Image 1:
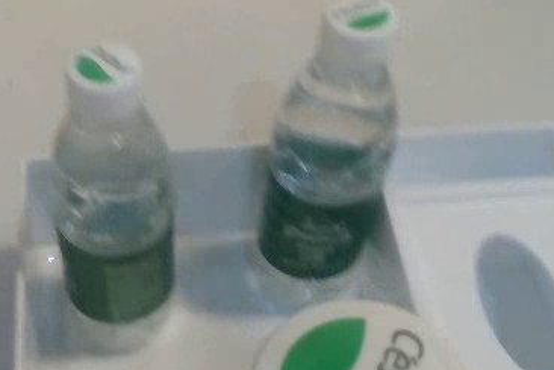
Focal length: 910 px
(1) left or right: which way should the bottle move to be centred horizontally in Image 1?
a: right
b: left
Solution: a
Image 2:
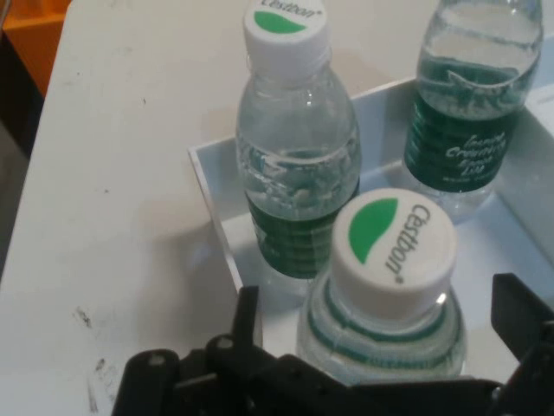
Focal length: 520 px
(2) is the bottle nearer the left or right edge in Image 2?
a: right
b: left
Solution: a
